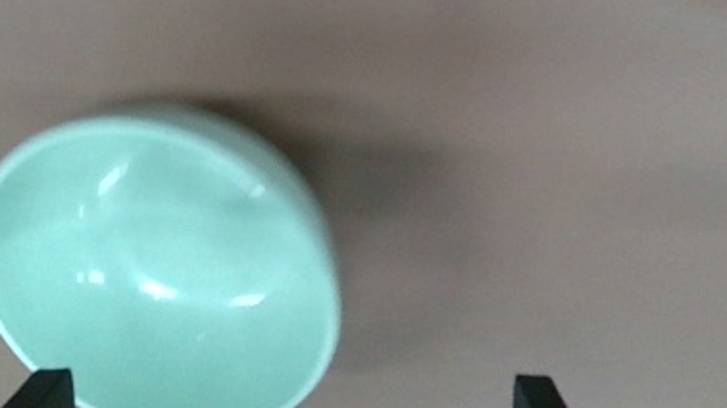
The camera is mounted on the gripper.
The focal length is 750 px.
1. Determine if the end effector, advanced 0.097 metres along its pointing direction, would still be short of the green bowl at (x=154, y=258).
yes
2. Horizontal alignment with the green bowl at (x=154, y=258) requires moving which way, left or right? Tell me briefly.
Confirmed: left.
